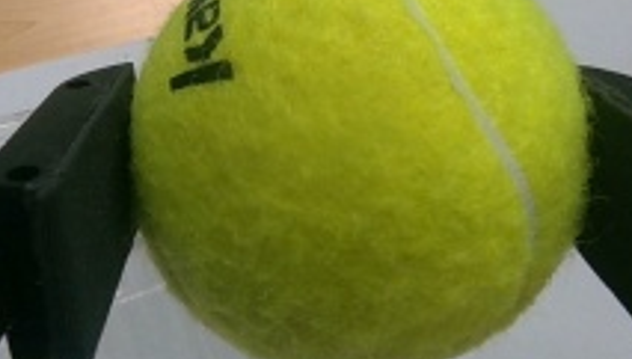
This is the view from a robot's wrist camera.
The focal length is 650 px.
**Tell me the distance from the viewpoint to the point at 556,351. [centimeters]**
25.9

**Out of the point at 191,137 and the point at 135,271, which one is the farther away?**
point at 135,271

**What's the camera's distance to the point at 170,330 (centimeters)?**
24.6

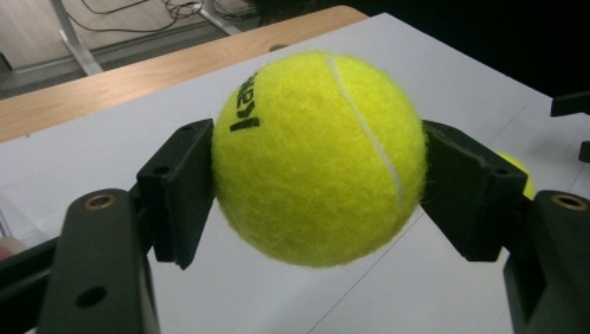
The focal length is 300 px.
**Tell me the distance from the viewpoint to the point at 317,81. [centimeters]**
8.2

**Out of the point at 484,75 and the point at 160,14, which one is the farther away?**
point at 160,14

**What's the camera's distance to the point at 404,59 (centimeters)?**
48.6

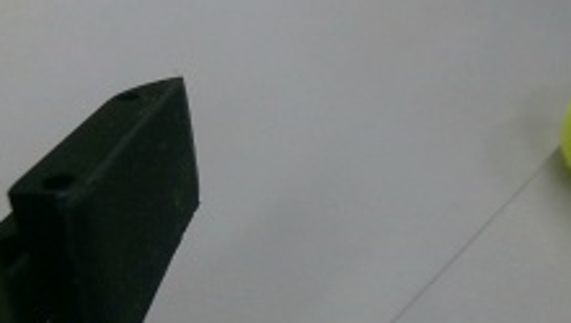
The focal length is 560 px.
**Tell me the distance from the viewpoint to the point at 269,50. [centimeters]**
32.5

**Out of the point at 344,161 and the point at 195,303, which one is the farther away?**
point at 344,161

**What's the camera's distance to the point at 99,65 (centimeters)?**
30.7

